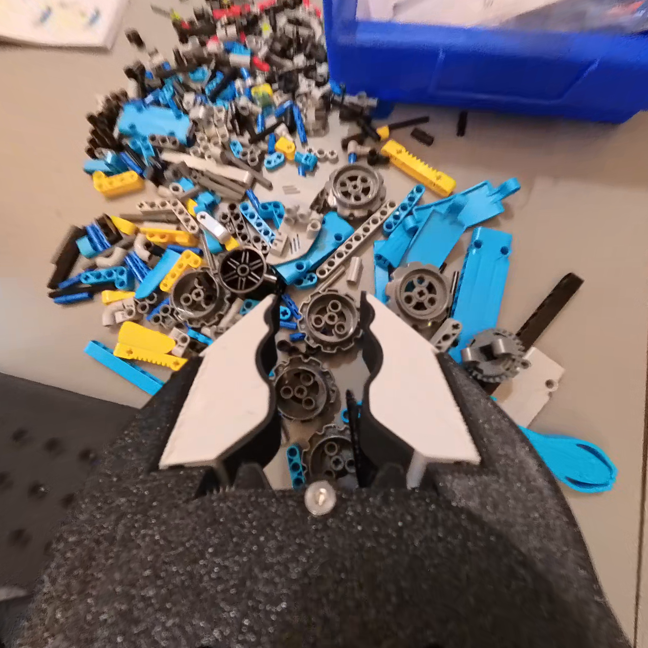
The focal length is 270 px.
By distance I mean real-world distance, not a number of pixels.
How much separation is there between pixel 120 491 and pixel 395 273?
0.15 m

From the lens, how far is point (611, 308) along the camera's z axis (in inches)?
6.45

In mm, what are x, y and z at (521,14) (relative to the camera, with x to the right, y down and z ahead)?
(109, -170, 149)

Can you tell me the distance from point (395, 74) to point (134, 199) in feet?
0.64

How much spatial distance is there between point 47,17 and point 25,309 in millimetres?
255

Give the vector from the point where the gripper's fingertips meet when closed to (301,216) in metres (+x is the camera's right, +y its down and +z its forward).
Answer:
(-0.013, -0.050, 0.013)

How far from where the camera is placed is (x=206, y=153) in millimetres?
194

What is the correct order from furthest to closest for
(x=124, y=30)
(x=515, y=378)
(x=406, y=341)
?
(x=124, y=30), (x=515, y=378), (x=406, y=341)

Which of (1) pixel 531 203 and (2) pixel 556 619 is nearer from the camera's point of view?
(2) pixel 556 619

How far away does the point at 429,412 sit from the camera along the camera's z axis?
7.2 centimetres

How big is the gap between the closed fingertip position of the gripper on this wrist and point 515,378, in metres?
0.12

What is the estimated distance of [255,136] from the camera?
0.19 m

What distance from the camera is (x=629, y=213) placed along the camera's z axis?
0.17 metres

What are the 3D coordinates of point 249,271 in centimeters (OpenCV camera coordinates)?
(-4.5, -3.2, 16.6)

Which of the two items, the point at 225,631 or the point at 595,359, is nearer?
the point at 225,631

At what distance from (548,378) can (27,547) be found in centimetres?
29.7

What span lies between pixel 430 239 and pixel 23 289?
0.925 feet

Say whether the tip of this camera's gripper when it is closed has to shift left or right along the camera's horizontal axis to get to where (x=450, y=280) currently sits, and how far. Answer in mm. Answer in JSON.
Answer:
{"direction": "right", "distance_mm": 81}

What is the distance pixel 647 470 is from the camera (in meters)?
0.15

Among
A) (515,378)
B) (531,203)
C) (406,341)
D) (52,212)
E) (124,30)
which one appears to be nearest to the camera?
(406,341)

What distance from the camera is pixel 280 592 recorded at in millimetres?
41

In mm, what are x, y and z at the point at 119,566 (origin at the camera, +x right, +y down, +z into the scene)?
(-32, 38, 43)

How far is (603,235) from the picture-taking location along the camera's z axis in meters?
0.17

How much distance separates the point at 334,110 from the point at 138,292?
189 mm

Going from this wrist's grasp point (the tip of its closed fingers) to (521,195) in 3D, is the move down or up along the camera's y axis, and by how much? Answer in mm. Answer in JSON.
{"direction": "up", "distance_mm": 70}

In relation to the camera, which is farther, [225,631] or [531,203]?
[531,203]

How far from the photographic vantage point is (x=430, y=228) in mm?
170
